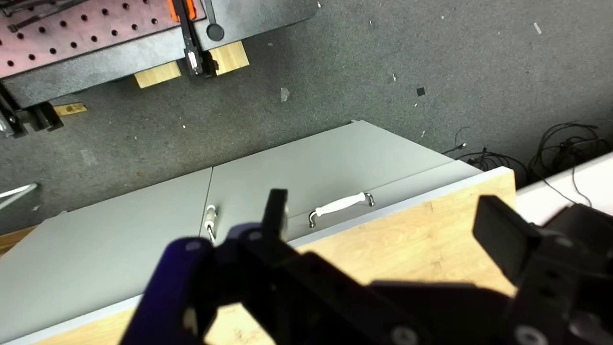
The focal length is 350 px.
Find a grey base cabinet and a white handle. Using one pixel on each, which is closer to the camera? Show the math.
Grey base cabinet: pixel (325, 163), depth ≈ 107.2 cm
White handle: pixel (341, 204), depth ≈ 75.2 cm
Compare the depths: 75.2 < 107.2
Closer: white handle
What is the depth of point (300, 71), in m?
1.397
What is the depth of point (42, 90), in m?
0.507
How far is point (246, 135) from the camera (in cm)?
143.3
